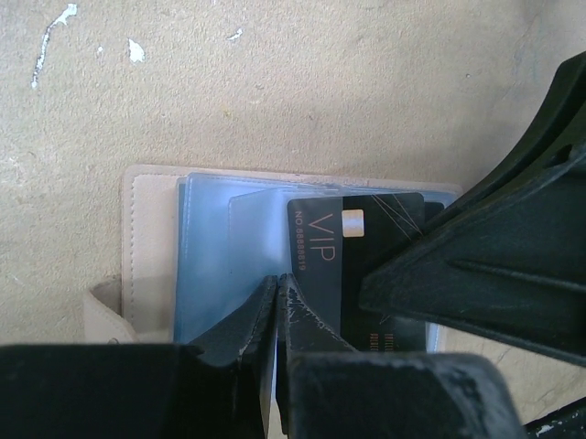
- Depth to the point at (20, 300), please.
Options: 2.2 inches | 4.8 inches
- 4.8 inches
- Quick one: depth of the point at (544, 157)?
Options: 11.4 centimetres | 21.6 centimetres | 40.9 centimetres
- 11.4 centimetres
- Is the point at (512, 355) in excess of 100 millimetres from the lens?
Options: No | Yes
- Yes
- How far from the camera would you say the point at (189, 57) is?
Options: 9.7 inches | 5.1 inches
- 5.1 inches
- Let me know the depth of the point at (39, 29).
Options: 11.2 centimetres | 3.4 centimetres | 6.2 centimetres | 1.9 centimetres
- 11.2 centimetres
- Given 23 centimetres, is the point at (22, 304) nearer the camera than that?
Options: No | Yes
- Yes
